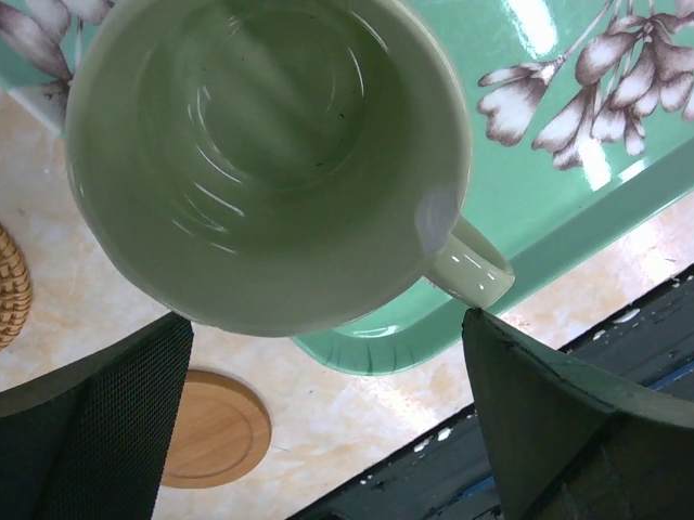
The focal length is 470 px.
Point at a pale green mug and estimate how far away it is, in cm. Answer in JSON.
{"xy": [269, 135], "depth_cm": 16.3}
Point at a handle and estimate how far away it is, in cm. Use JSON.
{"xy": [470, 271], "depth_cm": 12.9}
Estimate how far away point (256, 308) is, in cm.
12.4
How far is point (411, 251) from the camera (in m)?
0.12
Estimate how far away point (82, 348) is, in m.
0.23
